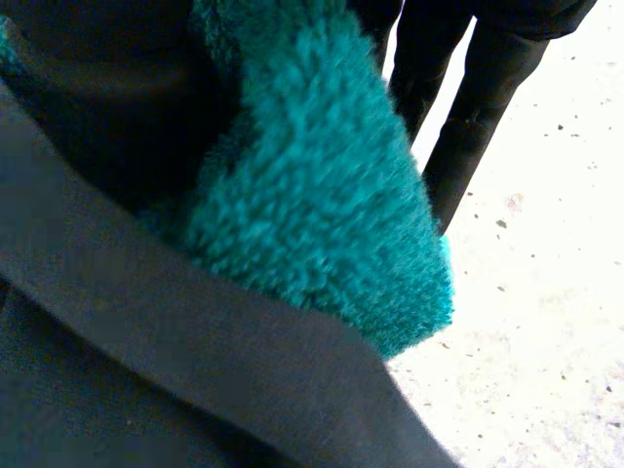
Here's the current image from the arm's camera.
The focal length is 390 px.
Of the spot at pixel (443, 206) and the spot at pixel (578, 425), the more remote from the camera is the spot at pixel (578, 425).
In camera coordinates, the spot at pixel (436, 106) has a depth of 50.7cm.
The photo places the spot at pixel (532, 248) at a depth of 47.2cm.
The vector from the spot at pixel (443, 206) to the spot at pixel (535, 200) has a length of 42.9cm.
